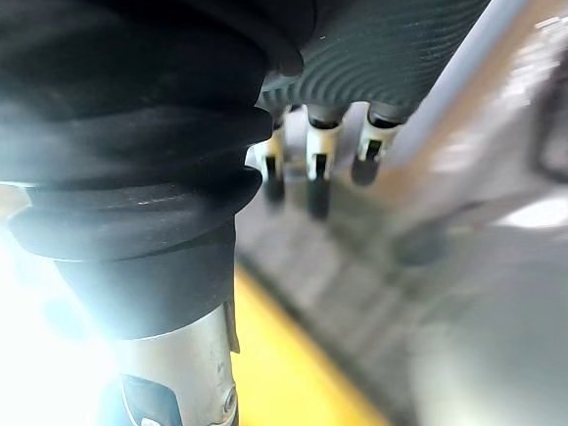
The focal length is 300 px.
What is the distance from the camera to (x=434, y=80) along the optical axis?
0.318 ft

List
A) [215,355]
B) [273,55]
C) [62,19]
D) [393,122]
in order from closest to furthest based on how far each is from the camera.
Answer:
[62,19] → [273,55] → [215,355] → [393,122]

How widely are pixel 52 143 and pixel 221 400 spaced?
0.293ft

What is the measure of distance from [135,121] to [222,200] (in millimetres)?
25

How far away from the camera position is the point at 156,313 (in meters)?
0.075

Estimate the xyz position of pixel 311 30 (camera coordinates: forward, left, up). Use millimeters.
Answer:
(62, -6, 38)

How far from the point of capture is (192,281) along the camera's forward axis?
76 millimetres

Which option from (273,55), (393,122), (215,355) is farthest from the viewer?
(393,122)

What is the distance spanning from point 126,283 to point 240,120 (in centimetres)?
4.7

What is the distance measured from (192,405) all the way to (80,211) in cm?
6.8

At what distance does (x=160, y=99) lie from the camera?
0.176 ft

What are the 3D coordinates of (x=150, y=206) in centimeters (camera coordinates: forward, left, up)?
(6.3, 2.9, 0.1)

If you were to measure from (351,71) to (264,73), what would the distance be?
2.8cm

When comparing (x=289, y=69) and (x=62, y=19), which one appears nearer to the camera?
(x=62, y=19)

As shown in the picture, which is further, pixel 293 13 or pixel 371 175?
pixel 371 175

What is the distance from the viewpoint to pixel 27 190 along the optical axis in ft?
0.202

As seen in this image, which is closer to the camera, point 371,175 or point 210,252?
point 210,252

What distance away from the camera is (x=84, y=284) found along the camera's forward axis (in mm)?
68

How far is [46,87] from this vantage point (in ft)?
0.156

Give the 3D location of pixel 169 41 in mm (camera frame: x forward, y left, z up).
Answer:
(49, 19, 28)

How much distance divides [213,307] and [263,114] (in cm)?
5.5

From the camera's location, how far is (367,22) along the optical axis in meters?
0.062

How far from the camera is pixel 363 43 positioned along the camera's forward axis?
0.229 ft
